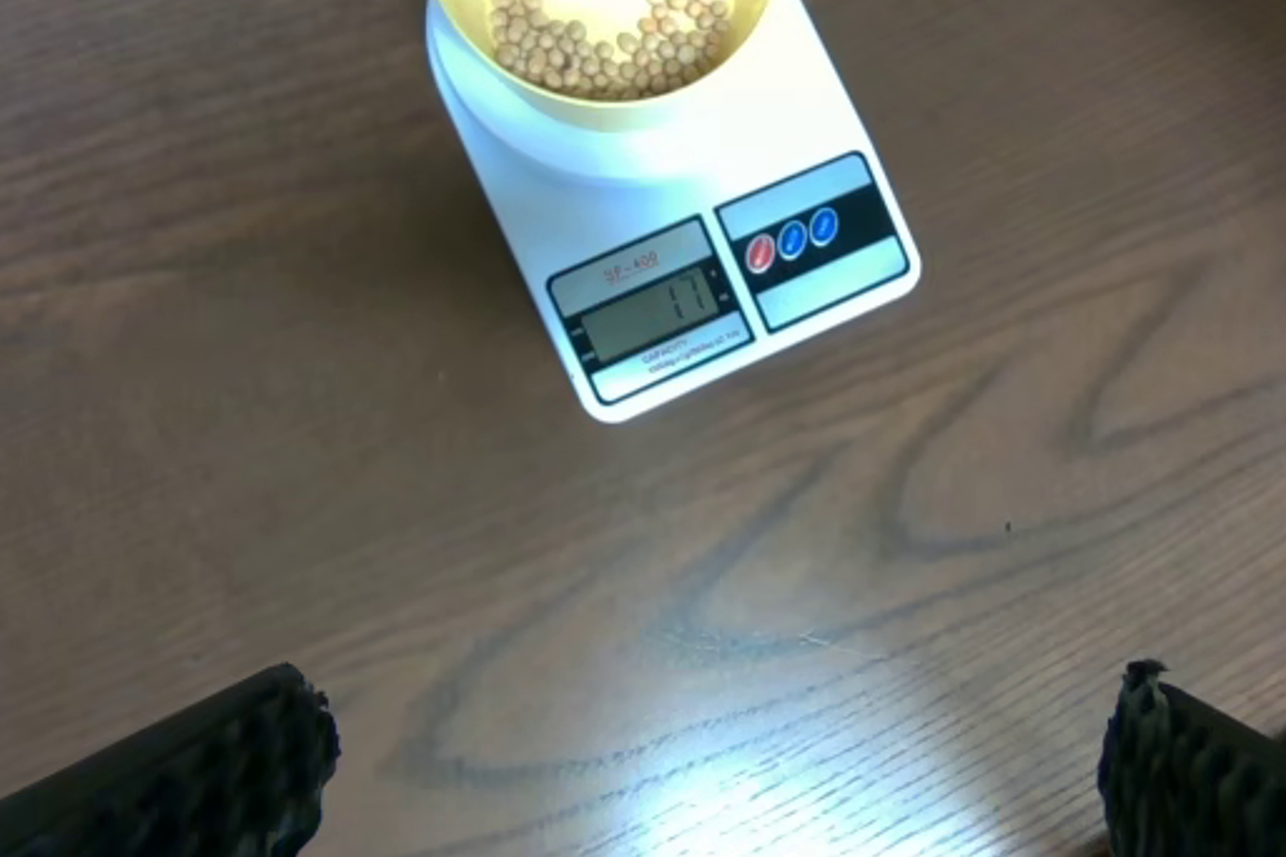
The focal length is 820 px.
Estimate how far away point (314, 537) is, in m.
0.317
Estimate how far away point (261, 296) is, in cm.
32.5
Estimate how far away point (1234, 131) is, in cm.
37.9
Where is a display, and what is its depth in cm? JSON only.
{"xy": [653, 306], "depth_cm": 32.2}
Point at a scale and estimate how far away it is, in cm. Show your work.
Pixel: (500, 201)
Opposite edges: (496, 220), (834, 66)
Size in pixels = √((834 − 496)² + (220 − 66)²) = 371 px
Physical size ≈ 15.2 cm
Distance = focal length × physical size ÷ size in pixels = 820 × 15.2 ÷ 371 = 33.6 cm
